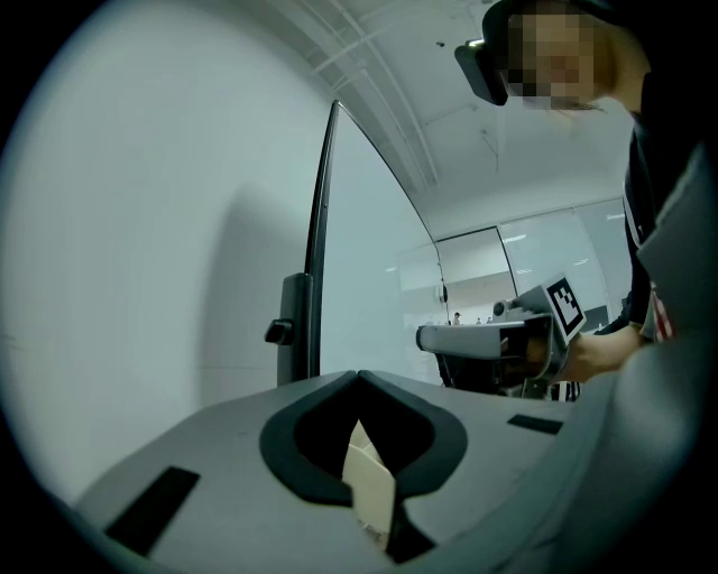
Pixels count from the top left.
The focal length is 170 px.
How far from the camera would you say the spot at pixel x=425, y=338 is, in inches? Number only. 6.1
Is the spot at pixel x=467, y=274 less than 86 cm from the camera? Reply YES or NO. NO.
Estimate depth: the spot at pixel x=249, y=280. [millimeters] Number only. 368
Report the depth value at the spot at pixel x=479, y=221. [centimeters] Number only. 180.0
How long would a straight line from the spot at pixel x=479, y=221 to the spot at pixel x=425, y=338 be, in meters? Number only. 2.352
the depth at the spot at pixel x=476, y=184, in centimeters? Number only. 187.7
